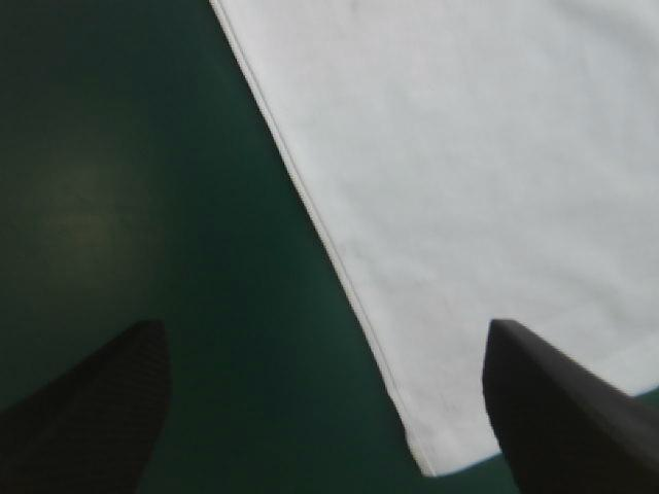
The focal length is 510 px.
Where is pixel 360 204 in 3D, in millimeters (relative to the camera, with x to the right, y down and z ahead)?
(16, -8, 233)

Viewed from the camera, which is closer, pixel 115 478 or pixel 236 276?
pixel 115 478

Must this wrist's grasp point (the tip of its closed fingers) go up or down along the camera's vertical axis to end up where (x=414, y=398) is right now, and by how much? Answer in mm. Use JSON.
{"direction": "down", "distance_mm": 54}

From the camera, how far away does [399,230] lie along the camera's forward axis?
0.235 meters

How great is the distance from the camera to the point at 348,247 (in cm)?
23.6

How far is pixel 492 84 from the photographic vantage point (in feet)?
0.739

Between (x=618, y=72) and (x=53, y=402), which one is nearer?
(x=53, y=402)

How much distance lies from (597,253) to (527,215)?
3.8cm

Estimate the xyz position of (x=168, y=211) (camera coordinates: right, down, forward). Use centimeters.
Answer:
(-7.1, -0.5, 23.0)

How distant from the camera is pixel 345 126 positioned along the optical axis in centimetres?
22.7

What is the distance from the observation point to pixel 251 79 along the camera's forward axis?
22.1cm

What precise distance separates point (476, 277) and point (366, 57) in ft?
0.371

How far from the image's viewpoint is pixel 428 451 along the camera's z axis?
25.3 centimetres

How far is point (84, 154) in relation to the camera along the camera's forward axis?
0.739ft

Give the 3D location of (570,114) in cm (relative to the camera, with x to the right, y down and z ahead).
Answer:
(10.9, -4.8, 22.8)

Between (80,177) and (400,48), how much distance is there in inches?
5.96

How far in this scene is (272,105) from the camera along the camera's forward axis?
0.732ft

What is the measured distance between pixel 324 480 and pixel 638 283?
179 mm

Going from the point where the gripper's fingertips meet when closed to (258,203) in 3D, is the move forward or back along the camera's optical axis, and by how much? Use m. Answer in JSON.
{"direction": "forward", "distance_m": 0.111}

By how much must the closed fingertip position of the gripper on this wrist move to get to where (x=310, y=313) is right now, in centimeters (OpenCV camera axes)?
(-0.9, 1.2, 12.1)

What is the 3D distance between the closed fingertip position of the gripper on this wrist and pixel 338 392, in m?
0.139

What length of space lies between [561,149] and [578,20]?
0.056 metres

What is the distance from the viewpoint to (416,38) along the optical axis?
0.223 meters

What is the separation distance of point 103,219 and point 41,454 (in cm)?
17.5

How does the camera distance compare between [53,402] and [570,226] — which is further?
[570,226]
